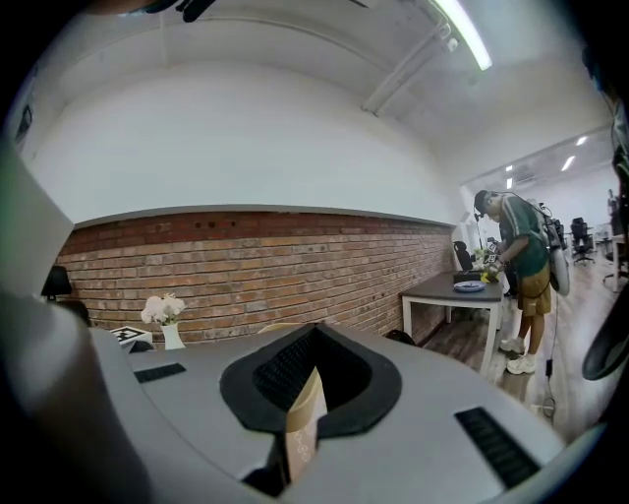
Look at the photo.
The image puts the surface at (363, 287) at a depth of 109.4 centimetres.
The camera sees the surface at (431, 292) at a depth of 103.5 centimetres.
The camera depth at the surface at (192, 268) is 66.1 centimetres.
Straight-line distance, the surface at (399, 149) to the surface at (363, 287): 172.1 centimetres.
